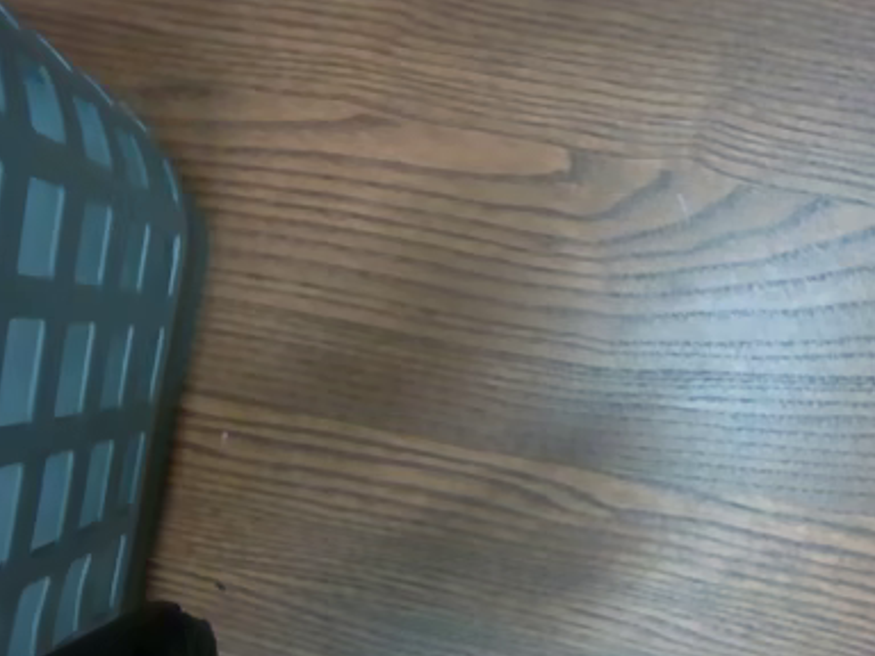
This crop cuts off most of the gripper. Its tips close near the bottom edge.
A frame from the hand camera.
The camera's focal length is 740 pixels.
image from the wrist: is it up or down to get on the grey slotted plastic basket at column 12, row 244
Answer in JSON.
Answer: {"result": "up"}
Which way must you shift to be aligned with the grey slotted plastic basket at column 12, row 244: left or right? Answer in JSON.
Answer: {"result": "left"}
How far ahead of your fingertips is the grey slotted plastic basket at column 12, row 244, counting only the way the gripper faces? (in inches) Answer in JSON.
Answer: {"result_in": 3.6}
